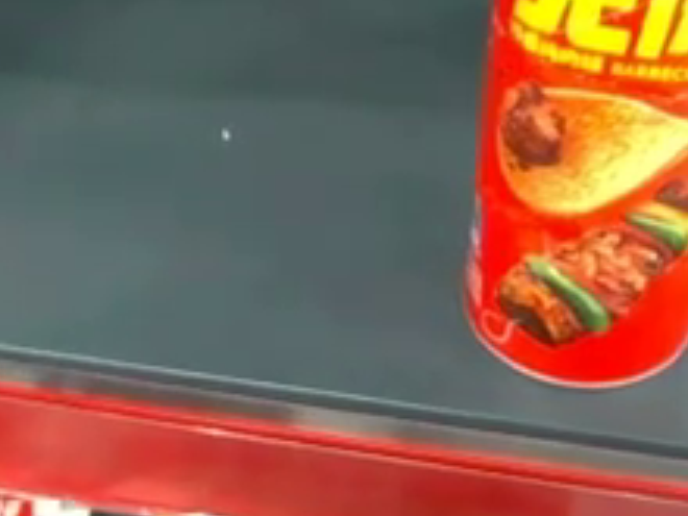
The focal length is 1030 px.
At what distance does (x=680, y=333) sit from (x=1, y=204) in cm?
22.2

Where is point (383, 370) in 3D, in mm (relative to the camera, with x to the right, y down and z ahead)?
(11, 33, 294)

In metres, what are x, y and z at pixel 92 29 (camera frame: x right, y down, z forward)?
(-0.105, -0.095, 0.424)

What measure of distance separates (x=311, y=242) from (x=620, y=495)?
0.12 m

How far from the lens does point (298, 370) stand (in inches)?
11.58

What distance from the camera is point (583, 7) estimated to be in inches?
8.16

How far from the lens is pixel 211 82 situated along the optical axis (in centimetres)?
39.5

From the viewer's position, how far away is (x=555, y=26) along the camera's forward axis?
0.698ft

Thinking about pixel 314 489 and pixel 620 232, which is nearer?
pixel 620 232

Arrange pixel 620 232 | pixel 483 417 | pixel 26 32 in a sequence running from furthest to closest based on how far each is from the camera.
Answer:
pixel 26 32, pixel 483 417, pixel 620 232

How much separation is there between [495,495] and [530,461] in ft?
0.04

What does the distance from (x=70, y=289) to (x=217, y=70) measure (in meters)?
0.12

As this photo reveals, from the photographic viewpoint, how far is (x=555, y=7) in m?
0.21

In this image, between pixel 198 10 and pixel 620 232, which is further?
pixel 198 10

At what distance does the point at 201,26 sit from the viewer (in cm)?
42.1

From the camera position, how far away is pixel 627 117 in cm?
22.3

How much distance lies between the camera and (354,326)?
30.6 cm

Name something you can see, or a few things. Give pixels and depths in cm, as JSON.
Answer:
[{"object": "red can", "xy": [648, 57], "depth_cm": 21.1}]
